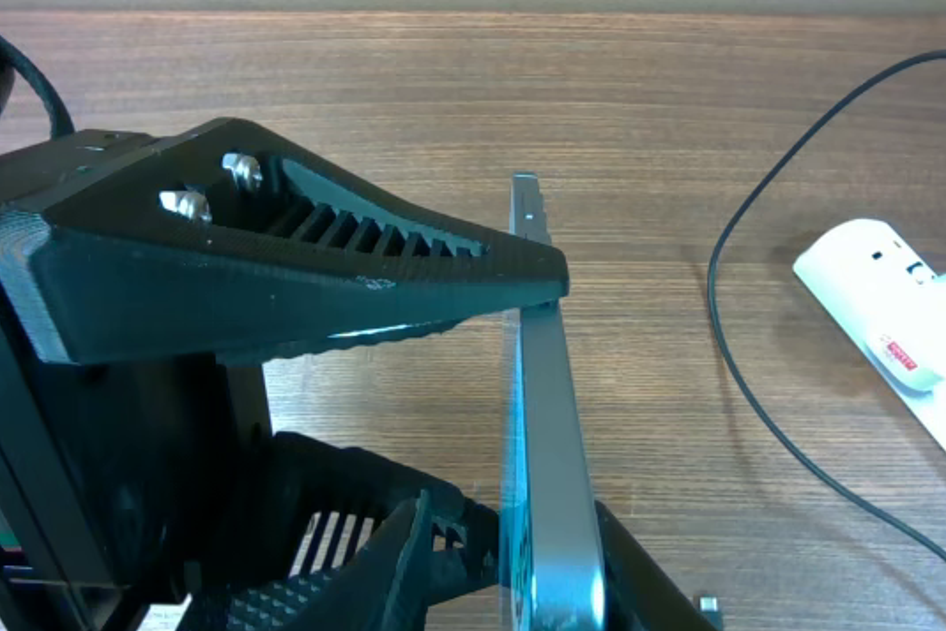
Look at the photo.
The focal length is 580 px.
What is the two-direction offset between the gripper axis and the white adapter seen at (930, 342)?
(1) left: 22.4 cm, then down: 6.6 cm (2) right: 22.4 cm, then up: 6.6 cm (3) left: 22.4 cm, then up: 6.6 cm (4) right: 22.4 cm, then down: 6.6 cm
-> 4
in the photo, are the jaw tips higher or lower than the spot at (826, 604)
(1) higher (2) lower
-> 1
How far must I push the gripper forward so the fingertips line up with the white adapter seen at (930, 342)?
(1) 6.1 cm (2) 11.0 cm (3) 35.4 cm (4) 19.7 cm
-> 4
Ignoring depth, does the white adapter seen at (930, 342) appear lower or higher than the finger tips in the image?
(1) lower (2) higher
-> 2
